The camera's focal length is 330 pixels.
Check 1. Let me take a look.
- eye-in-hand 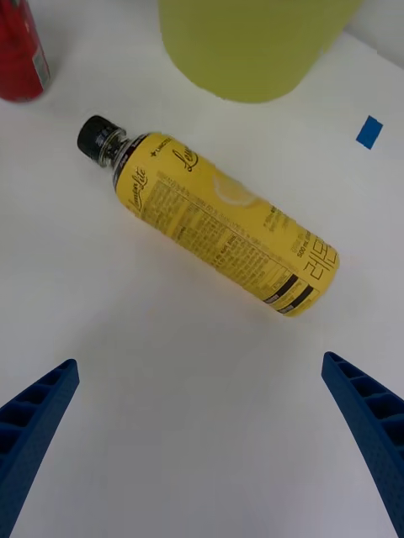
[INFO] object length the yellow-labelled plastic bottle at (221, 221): 20.7cm
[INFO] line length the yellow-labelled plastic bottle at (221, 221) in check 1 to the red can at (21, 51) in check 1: 18.7cm
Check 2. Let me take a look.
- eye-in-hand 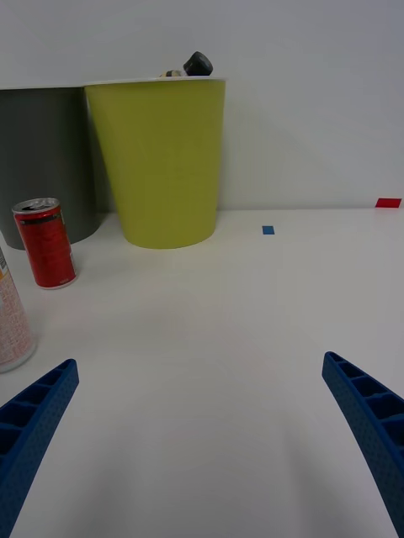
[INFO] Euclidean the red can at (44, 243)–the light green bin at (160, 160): 18.1cm
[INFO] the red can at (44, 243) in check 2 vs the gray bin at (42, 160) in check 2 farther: The gray bin
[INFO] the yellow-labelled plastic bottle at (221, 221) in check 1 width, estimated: 5.9cm
